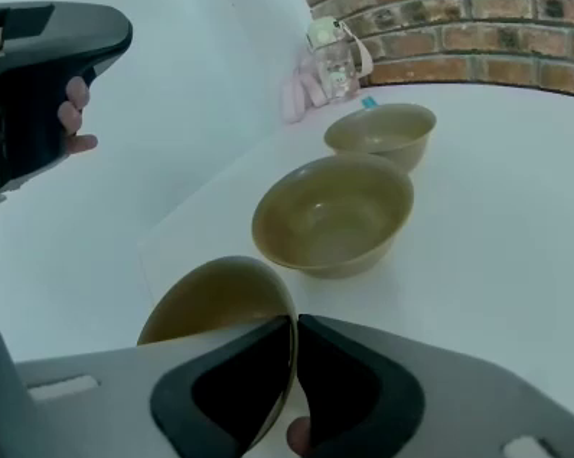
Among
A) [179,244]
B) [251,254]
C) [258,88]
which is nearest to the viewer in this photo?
[251,254]

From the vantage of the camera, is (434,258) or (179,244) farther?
(179,244)

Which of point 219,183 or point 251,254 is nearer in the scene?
point 251,254

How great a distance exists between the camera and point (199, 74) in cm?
36.1

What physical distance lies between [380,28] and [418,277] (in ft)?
1.68

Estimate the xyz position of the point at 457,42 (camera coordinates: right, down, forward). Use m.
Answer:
(0.317, -0.342, 0.251)

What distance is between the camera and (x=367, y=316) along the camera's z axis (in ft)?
0.46

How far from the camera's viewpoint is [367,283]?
0.511 ft

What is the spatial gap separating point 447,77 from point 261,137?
0.43 metres

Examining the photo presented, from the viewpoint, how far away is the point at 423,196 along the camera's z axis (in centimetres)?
18.3

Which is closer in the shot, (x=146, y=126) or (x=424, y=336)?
(x=424, y=336)

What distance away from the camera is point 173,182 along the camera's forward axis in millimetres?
426

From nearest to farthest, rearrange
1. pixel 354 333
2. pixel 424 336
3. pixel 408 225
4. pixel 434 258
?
1. pixel 354 333
2. pixel 424 336
3. pixel 434 258
4. pixel 408 225

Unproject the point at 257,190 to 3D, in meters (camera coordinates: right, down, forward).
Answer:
(-0.043, -0.055, 0.309)

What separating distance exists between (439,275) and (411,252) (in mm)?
28

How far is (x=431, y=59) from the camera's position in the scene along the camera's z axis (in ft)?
1.02

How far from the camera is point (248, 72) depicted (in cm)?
40.4

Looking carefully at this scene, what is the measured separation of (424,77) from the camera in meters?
0.35

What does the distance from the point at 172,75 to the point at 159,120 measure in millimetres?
94

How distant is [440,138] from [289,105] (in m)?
0.33

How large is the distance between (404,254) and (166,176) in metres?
0.45

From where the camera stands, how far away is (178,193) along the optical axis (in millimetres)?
438

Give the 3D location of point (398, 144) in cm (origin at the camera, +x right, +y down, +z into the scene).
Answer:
(13.1, -9.8, 22.5)
